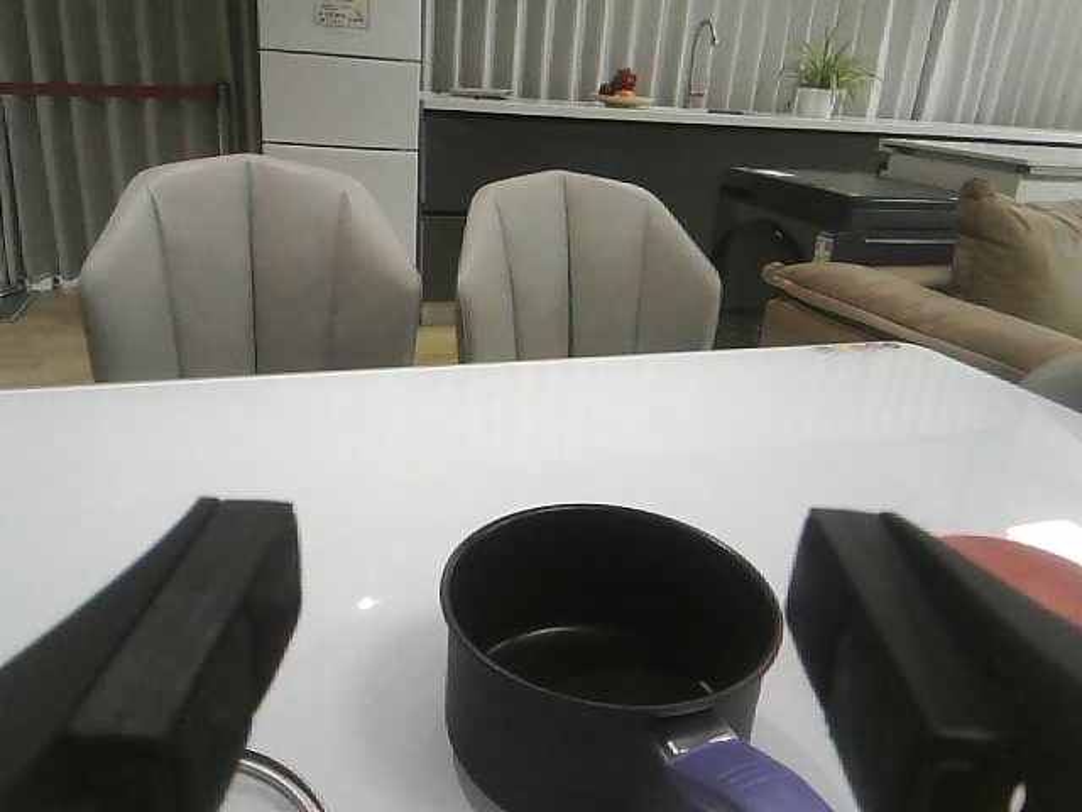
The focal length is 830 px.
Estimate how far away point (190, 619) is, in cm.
8.5
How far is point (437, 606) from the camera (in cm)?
54.6
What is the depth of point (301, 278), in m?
1.303
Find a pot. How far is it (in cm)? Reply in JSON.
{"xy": [614, 638], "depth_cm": 53.1}
